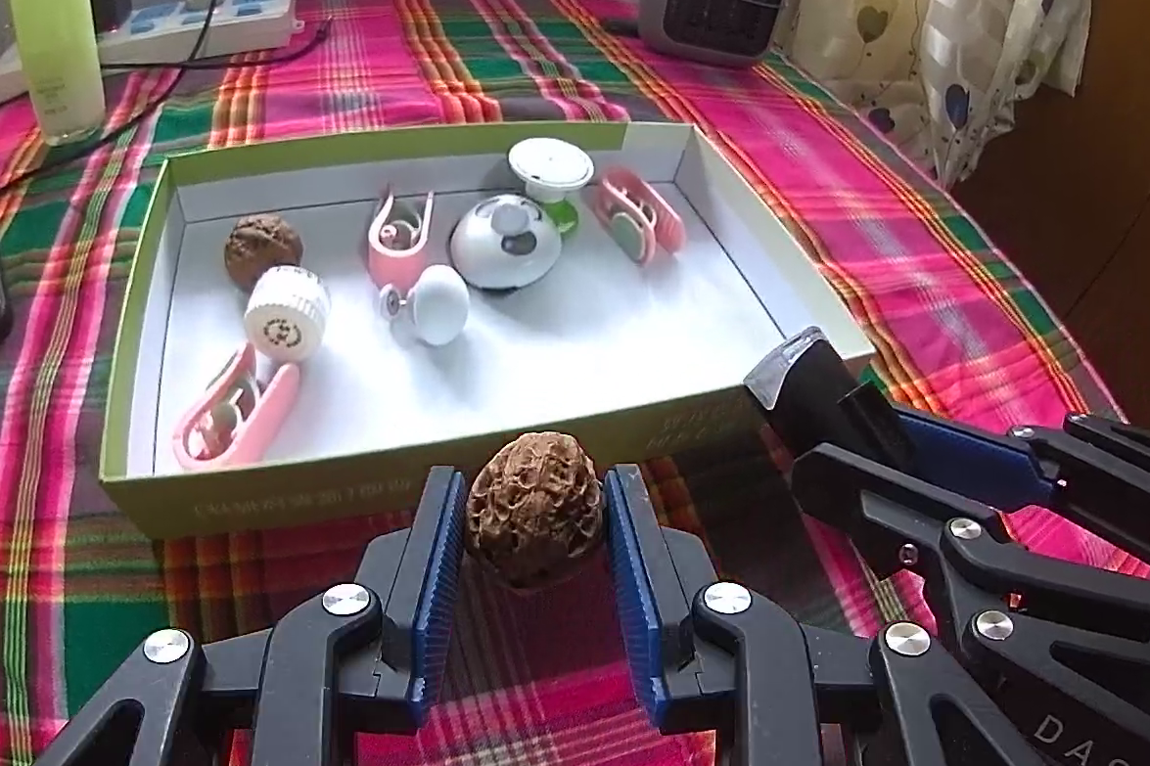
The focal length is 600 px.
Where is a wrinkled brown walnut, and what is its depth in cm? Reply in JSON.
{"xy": [530, 513], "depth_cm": 10.0}
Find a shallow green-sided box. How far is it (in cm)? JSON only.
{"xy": [338, 498], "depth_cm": 14.7}
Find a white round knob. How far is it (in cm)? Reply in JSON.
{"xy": [437, 304], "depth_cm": 19.2}
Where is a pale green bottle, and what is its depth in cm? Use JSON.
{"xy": [56, 28], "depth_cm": 21.7}
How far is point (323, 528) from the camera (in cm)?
15.6
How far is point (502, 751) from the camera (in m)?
0.124
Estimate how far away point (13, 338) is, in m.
0.175
